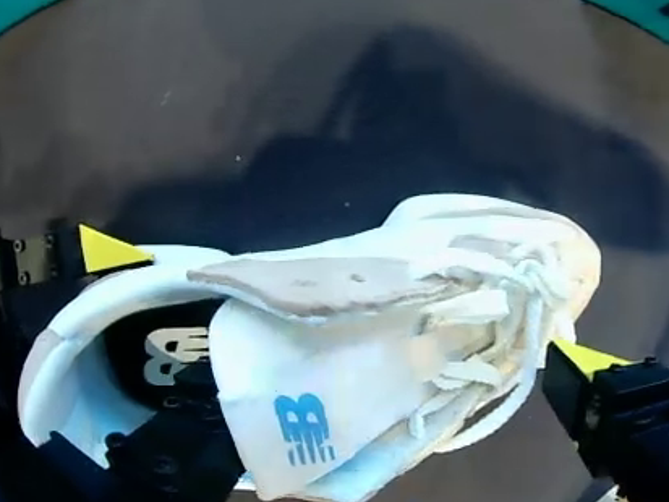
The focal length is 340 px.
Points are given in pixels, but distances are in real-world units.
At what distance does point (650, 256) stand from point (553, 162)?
174 millimetres

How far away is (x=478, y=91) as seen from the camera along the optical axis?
0.602 ft

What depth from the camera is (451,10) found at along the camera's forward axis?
173mm

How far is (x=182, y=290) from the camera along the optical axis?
9.5 cm

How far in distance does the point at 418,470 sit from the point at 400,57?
0.939 ft

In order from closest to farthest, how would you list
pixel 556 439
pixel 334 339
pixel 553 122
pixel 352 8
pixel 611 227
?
pixel 334 339 → pixel 352 8 → pixel 553 122 → pixel 611 227 → pixel 556 439

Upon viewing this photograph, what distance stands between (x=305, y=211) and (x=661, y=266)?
1.176 feet

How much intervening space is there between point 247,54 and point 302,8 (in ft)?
0.138

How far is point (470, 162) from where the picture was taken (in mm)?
190

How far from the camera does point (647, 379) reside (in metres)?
0.054

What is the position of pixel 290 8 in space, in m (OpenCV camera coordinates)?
(-0.035, -0.136, 0.162)

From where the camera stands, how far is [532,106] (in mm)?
190

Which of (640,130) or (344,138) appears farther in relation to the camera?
(640,130)

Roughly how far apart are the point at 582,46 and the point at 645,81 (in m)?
0.108

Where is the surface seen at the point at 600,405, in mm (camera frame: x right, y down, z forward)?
(62, 42, 60)

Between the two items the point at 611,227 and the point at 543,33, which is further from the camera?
the point at 611,227

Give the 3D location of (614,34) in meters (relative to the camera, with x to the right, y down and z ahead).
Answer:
(0.250, -0.207, 0.190)

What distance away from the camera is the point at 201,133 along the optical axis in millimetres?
168

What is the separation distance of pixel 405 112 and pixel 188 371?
168mm

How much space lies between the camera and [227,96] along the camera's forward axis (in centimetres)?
16.7

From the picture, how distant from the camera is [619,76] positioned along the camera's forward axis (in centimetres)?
19.7

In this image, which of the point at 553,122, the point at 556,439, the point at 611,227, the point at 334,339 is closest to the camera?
the point at 334,339
